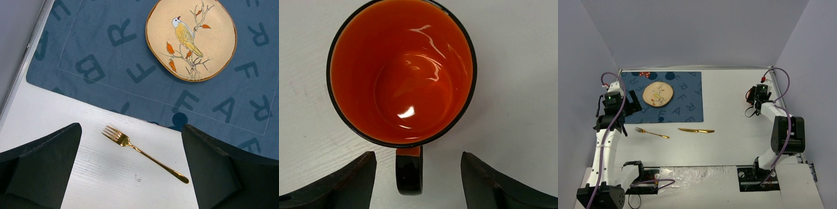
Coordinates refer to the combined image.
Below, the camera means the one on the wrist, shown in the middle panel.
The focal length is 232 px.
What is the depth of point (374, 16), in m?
0.142
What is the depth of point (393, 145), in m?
0.130
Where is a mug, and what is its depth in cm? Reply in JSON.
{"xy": [401, 70], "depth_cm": 21.4}
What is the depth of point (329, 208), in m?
0.075
